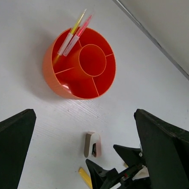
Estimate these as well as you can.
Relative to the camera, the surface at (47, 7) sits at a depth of 0.40 meters.
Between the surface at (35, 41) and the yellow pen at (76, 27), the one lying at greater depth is the surface at (35, 41).
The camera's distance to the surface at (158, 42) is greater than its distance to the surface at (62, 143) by 0.22 meters.
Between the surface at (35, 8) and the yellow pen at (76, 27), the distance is 0.14 meters.
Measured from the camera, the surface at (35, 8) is 0.38 meters away.
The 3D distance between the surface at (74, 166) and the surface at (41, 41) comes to 0.31 meters.
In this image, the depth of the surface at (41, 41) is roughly 0.39 meters.
